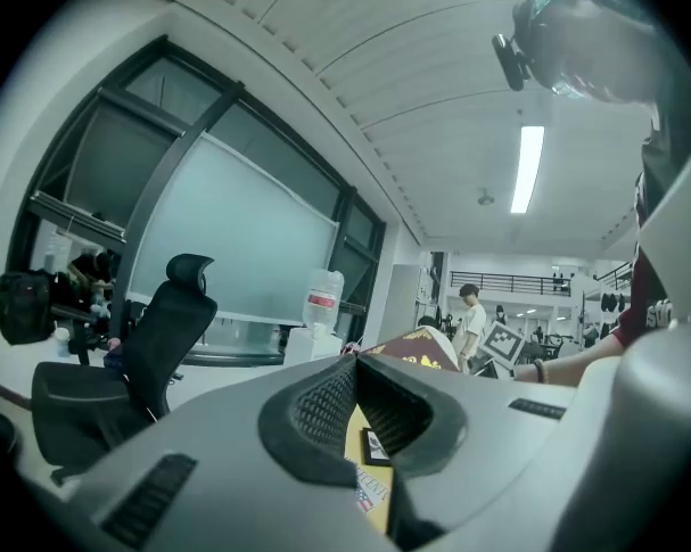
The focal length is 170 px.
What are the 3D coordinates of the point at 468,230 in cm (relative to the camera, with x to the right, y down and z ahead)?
(220.0, -81.6, 264.3)

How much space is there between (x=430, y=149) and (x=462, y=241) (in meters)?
2.153

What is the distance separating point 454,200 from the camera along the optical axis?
82.60 inches

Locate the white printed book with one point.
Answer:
(368,479)

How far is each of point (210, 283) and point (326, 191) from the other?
1531 mm

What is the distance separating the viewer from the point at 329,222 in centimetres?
187.8

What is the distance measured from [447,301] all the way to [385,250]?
18.842 ft

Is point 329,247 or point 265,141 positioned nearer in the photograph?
point 265,141

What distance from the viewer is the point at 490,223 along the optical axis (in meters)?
2.240

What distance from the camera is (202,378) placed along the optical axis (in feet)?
2.671

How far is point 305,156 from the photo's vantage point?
5.174 feet

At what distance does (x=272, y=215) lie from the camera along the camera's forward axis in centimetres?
136.8

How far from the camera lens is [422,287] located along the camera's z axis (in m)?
2.230

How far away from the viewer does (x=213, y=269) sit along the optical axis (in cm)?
106.1

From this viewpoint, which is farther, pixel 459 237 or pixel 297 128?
pixel 459 237

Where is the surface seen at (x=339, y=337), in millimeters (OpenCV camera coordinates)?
(-86, 914, 2476)

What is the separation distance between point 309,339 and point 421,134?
2097mm

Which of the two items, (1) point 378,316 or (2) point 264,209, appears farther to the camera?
(1) point 378,316
